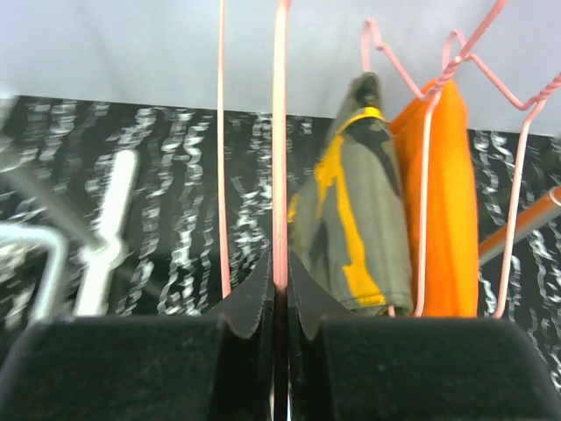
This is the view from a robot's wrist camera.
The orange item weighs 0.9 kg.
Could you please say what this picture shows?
It shows a close-up of a pinkish wire frame with a grey-green and yellow item and an orange item next to each other, above a dark gripper.
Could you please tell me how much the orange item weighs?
The orange item weighs 0.9 kg.
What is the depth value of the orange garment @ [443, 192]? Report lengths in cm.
roughly 32.6 cm
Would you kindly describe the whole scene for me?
A pinkish wire frame stands in front of the camera, with a grey-green item with yellow markings and a bright orange item held beside each other on the right. Behind them is a dark surface with a pale pattern, and blurry white tubes are visible on the left. Dark gripper parts fill the bottom of the view.
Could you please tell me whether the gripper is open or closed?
It looks closed.
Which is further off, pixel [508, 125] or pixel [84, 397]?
pixel [508, 125]
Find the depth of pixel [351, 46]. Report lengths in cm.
roughly 54.1 cm
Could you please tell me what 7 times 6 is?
It is 42.
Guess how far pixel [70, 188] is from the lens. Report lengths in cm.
roughly 59.7 cm
